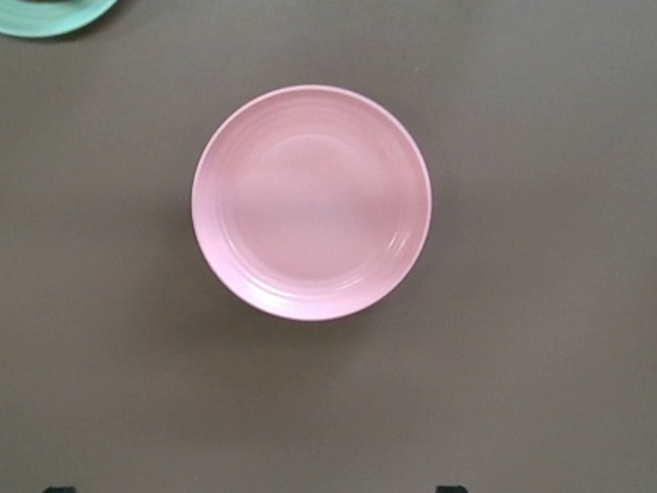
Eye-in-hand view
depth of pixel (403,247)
520 mm.
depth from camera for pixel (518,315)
561 mm.
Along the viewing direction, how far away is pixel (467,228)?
539 mm.
